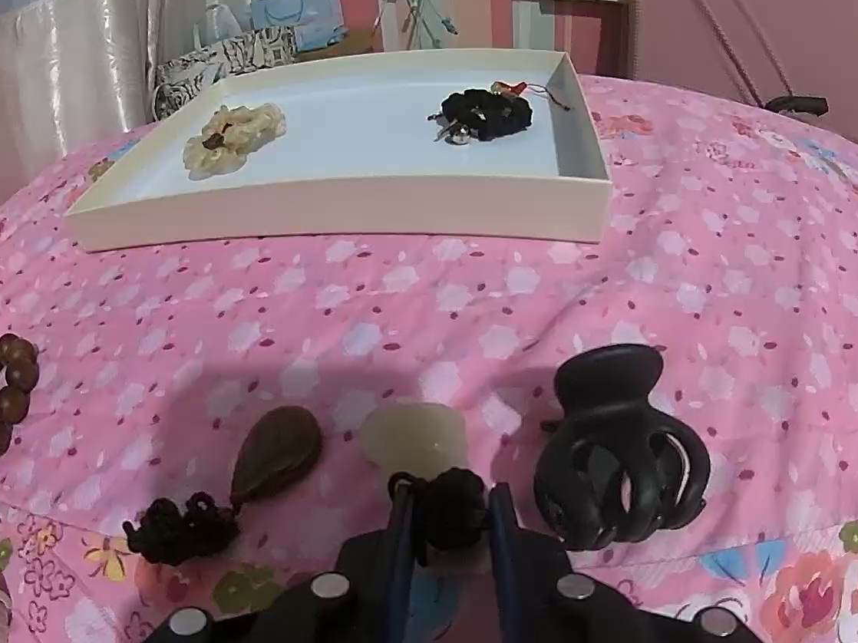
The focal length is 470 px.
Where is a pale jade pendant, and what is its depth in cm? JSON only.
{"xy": [414, 437], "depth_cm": 14.9}
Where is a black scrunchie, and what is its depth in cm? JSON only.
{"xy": [487, 111], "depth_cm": 28.0}
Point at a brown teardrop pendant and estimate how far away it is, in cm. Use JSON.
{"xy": [275, 456], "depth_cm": 14.5}
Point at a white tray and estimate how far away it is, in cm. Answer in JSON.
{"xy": [334, 223], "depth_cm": 22.1}
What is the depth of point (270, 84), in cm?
37.1
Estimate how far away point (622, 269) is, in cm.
19.6
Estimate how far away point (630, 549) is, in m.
0.124
